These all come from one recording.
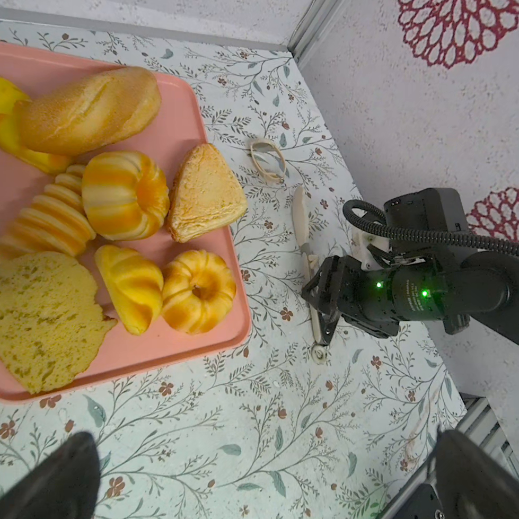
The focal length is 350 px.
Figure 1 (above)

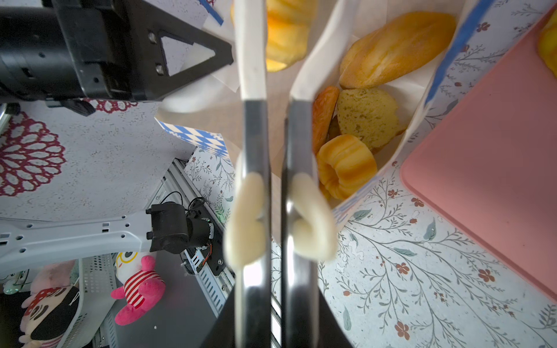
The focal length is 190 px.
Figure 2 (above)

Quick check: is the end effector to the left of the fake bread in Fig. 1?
No

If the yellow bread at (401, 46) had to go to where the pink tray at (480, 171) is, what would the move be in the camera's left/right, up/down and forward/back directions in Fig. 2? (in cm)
Right by 13.7 cm, down by 13.5 cm, forward by 4.4 cm

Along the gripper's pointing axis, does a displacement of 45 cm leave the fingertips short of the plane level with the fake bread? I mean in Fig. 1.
No

